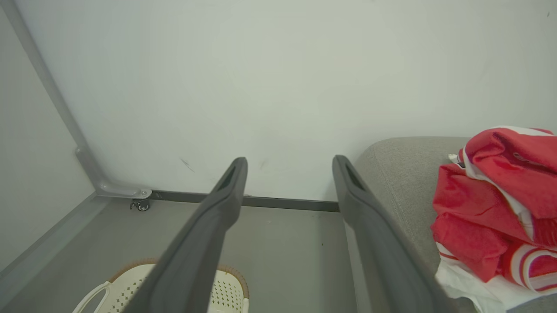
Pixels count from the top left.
> Do you think the clothing at (x=492, y=204) or the surface at (x=159, y=25) is closer to the camera?
A) the clothing at (x=492, y=204)
B) the surface at (x=159, y=25)
A) the clothing at (x=492, y=204)
> Do you think the surface at (x=189, y=233) or the surface at (x=221, y=102) is closer to the camera?
A) the surface at (x=189, y=233)
B) the surface at (x=221, y=102)
A) the surface at (x=189, y=233)
> Do you think the surface at (x=353, y=211) or the surface at (x=189, y=48) is closer to the camera?
A) the surface at (x=189, y=48)
B) the surface at (x=353, y=211)
B) the surface at (x=353, y=211)
> Do you think the surface at (x=479, y=86) or the surface at (x=307, y=200) is closer to the camera?
A) the surface at (x=479, y=86)
B) the surface at (x=307, y=200)
A) the surface at (x=479, y=86)
> Find the real distance, not the image one, between the surface at (x=189, y=233) and the clothing at (x=492, y=204).
A) 49in
B) 17in
C) 29in
D) 10in
D) 10in
